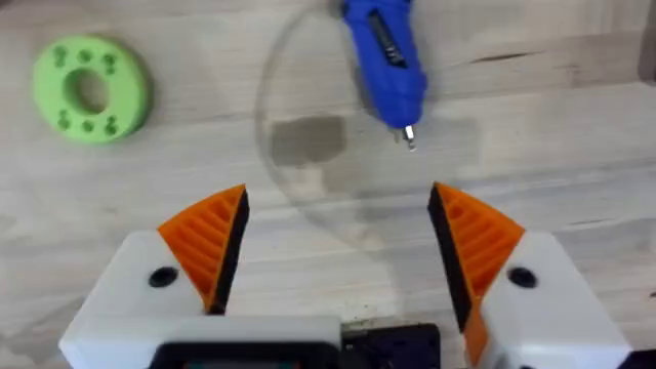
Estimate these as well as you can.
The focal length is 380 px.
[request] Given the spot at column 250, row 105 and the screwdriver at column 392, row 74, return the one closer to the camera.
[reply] The screwdriver at column 392, row 74
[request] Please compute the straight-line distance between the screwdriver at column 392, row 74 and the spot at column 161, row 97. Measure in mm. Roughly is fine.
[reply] About 204mm
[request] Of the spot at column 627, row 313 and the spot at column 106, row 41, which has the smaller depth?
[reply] The spot at column 106, row 41
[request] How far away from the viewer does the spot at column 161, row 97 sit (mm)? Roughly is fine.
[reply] About 335mm
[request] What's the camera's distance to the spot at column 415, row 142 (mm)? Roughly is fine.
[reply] About 354mm
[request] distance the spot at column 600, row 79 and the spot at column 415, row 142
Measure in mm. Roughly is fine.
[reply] About 176mm
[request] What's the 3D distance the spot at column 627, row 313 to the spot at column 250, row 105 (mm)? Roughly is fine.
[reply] About 468mm
